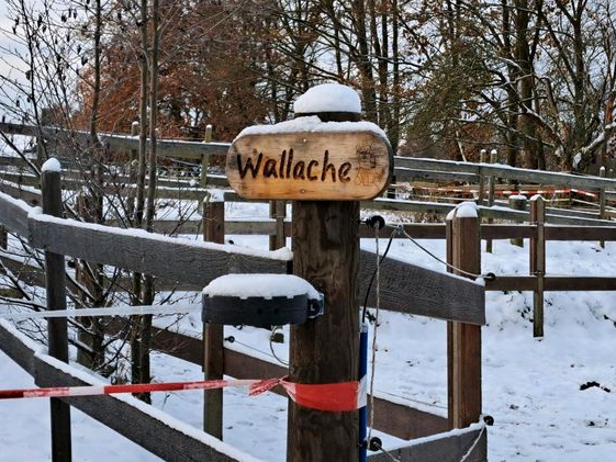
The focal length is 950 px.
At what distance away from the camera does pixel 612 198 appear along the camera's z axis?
20076 mm

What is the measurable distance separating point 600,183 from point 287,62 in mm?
11507

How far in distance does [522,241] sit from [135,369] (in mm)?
8647

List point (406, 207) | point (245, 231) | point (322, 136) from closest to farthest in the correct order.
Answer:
point (322, 136) → point (245, 231) → point (406, 207)

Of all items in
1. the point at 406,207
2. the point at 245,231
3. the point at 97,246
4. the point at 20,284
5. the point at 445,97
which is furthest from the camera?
the point at 445,97

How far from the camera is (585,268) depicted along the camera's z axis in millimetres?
12697

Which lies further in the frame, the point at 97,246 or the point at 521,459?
the point at 521,459

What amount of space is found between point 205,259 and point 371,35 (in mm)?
21525

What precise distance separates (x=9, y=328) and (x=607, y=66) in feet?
66.1

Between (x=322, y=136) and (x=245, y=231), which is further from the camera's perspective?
(x=245, y=231)

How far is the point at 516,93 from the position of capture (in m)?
20.9

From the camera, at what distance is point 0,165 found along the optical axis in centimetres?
805

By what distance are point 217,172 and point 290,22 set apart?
944 centimetres

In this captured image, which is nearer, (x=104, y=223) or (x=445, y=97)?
(x=104, y=223)

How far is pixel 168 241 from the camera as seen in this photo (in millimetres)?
3314

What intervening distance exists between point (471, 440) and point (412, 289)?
1158 millimetres

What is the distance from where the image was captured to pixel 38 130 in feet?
21.7

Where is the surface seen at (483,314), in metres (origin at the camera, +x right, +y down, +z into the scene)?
(0.77, 0.36, 4.20)

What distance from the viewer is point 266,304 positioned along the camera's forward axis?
235 cm

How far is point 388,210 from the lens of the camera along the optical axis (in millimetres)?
14749

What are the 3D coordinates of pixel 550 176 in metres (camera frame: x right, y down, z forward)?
(3.52, -0.80, 13.75)

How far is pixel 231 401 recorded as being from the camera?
7390 mm

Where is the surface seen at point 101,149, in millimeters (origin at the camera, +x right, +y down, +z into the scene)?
(-1481, -584, 6839)
